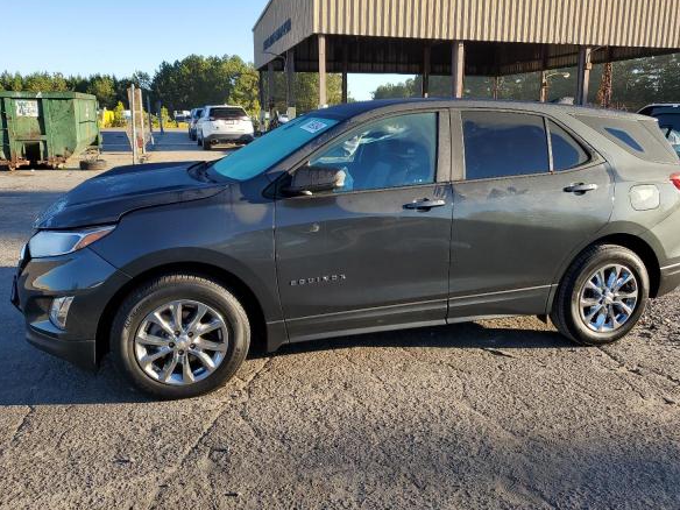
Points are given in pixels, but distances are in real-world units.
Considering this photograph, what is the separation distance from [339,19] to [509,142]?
53.8 feet

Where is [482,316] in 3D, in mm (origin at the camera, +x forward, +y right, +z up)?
(4083, 964, -413)

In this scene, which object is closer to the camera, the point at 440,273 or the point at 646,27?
the point at 440,273

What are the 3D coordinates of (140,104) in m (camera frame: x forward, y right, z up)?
(17.54, -5.78, 4.37)

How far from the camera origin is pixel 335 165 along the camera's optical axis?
12.1 feet

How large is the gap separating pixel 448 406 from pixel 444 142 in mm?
1660

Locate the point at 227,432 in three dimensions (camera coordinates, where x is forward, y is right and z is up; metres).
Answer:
(3.17, -0.59, -0.93)

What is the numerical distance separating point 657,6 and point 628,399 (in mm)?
22583

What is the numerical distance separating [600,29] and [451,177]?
20768 millimetres

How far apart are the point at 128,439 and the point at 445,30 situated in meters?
19.6

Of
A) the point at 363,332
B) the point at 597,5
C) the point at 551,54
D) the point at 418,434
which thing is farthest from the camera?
the point at 551,54

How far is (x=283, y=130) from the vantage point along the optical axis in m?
4.46

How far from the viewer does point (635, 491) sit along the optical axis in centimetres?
271

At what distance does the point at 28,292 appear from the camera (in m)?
3.41

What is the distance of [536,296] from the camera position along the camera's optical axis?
13.7ft

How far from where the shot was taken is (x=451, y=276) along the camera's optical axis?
3.89m

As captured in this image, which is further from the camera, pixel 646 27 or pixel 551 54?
pixel 551 54

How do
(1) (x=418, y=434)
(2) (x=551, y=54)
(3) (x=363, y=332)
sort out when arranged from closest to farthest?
(1) (x=418, y=434) → (3) (x=363, y=332) → (2) (x=551, y=54)

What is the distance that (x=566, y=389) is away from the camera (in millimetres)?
3690

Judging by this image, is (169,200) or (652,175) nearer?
(169,200)

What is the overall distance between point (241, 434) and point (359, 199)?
1.50m

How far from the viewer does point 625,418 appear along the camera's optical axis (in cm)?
334

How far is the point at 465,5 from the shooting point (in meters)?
20.0
